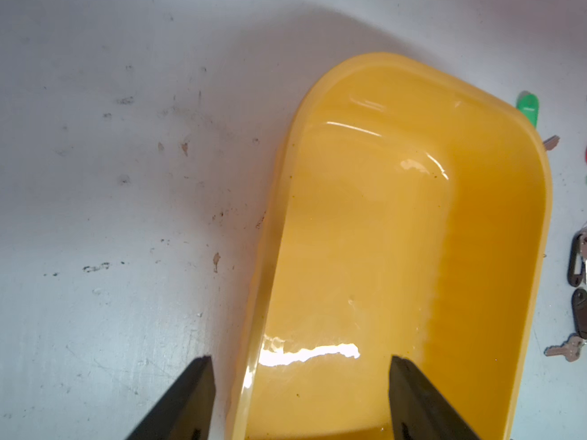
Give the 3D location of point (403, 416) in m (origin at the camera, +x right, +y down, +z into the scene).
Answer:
(0.032, 0.054, 0.090)

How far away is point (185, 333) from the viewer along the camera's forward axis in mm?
175

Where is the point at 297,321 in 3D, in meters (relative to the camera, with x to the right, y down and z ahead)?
(0.003, 0.060, 0.194)

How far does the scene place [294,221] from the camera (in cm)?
18.7

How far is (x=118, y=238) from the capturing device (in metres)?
0.159

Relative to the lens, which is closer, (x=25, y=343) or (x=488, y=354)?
(x=25, y=343)

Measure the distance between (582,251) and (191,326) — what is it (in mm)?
356

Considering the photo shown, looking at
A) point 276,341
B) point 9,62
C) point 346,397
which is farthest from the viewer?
point 346,397

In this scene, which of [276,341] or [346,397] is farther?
[346,397]

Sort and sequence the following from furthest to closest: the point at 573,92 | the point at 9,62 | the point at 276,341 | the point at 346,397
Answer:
1. the point at 573,92
2. the point at 346,397
3. the point at 276,341
4. the point at 9,62

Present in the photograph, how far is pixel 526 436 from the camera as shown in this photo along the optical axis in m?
0.286

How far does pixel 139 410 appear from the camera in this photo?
171 mm

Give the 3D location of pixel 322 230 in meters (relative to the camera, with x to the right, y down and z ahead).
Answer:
(0.019, 0.006, 0.194)

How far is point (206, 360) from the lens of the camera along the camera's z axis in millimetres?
96

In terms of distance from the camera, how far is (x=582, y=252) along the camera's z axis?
0.286 meters

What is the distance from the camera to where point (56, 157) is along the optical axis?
0.147 meters

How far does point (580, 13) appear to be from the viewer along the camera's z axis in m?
0.258

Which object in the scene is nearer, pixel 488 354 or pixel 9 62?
pixel 9 62

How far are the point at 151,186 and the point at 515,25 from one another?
0.297 metres

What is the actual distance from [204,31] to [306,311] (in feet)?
0.546

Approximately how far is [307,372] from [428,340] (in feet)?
0.320

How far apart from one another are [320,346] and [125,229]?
0.447 ft

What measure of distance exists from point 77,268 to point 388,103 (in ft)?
0.610
